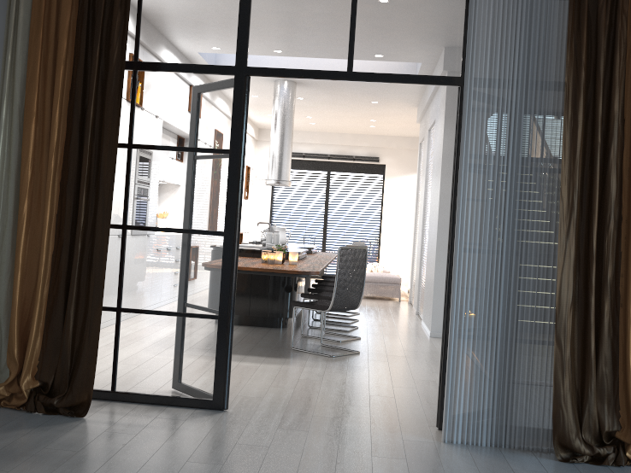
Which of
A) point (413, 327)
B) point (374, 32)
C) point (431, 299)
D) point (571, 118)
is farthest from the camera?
point (413, 327)

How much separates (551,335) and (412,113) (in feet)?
32.0

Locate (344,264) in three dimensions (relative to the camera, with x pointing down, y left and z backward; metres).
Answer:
(0.26, -0.26, -7.01)

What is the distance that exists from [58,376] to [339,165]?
13.3m

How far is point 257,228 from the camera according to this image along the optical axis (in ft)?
56.9

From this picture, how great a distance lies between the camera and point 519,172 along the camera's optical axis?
433cm

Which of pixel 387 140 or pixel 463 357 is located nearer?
pixel 463 357

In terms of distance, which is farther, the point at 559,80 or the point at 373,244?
the point at 373,244

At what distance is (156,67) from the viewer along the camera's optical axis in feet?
15.5

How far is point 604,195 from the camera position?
425cm

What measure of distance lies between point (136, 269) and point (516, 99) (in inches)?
99.2

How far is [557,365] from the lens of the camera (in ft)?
13.6

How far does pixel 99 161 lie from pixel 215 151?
72 cm

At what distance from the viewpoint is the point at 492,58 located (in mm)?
4345

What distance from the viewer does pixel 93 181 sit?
4.44 m

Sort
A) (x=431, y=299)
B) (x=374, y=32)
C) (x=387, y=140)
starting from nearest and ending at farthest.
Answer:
(x=374, y=32), (x=431, y=299), (x=387, y=140)

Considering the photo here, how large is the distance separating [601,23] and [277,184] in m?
7.46

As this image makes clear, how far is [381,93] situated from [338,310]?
224 inches

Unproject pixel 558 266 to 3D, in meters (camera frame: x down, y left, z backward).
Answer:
(0.16, -1.32, -4.17)

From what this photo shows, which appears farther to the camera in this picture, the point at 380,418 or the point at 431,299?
the point at 431,299

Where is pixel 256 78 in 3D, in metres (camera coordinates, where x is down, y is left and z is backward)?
(-2.37, 0.88, -11.27)

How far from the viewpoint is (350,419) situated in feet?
15.5

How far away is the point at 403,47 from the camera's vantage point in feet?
15.2
